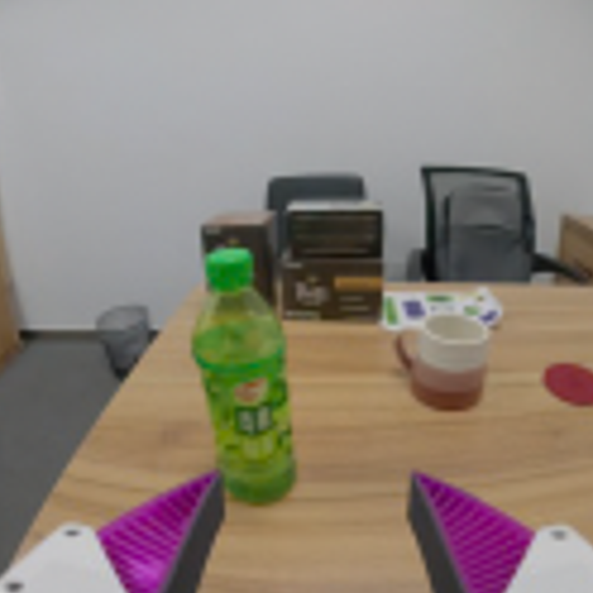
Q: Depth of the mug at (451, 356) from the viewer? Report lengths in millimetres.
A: 384 millimetres
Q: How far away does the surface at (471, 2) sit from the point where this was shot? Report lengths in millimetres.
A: 1322 millimetres
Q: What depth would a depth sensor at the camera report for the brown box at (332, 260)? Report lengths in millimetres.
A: 570 millimetres
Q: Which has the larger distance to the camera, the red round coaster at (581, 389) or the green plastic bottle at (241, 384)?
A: the red round coaster
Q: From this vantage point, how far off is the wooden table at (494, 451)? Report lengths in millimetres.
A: 339 millimetres
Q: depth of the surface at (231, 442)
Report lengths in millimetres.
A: 286 millimetres
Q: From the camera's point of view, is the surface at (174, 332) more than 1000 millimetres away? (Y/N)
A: N
